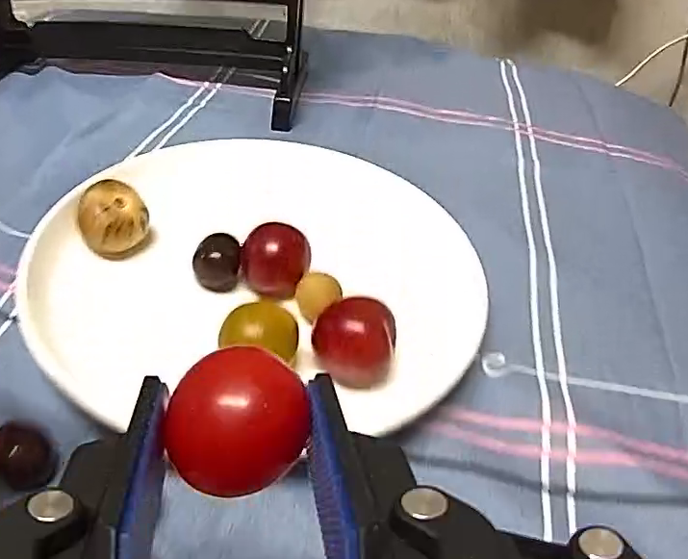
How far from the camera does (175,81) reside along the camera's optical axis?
1.856 ft

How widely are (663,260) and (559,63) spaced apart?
835 mm

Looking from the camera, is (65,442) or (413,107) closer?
(65,442)

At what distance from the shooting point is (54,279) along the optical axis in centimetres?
30.3

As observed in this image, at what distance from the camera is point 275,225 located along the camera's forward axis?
0.323m

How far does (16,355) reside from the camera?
0.280 m

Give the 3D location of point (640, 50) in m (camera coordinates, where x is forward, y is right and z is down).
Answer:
(1.019, 0.613, -0.436)

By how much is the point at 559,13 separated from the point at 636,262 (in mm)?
840

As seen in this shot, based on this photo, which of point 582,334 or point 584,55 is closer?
point 582,334

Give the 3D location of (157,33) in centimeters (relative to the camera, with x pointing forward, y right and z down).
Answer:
(53.6, -18.2, -24.8)

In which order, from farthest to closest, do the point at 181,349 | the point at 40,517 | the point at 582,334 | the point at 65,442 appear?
the point at 582,334, the point at 181,349, the point at 65,442, the point at 40,517

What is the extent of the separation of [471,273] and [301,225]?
11.8 cm

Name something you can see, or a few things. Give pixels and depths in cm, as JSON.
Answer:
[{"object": "red tomato", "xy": [237, 419], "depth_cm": 10.3}]

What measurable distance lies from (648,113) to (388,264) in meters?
0.439

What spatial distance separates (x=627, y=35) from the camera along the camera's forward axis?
3.311ft

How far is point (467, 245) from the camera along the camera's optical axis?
1.127 ft

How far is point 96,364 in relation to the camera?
27.8 centimetres

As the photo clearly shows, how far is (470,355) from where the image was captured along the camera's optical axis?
278 mm
